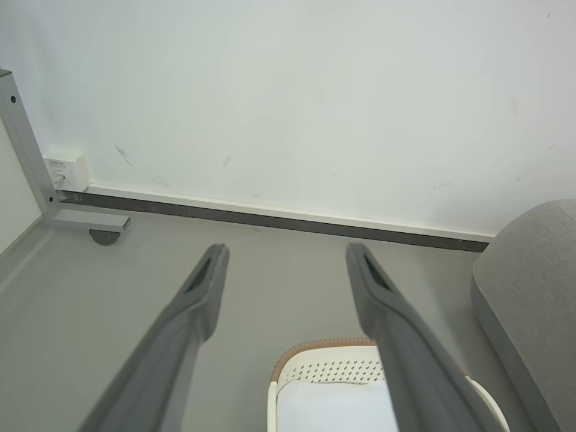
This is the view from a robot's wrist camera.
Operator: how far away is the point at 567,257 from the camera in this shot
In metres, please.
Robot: 0.471
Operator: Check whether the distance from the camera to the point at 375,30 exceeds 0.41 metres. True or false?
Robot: true
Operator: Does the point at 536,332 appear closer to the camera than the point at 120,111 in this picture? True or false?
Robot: true
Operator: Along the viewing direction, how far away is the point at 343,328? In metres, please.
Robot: 0.631
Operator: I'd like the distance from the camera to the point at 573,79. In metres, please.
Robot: 0.631
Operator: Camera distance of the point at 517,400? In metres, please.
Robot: 0.550
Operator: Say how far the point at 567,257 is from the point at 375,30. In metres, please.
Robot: 0.535
